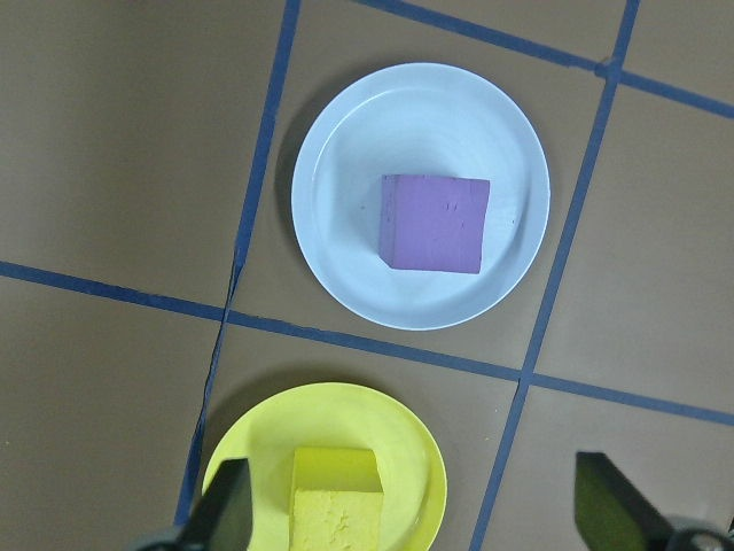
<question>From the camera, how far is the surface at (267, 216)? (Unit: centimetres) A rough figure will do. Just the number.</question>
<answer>38</answer>
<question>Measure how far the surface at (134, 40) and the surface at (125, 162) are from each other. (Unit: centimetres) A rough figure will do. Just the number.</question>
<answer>8</answer>
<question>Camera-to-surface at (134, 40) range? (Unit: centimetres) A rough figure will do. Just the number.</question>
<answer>36</answer>
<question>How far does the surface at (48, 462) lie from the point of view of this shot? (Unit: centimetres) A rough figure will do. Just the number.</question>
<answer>39</answer>
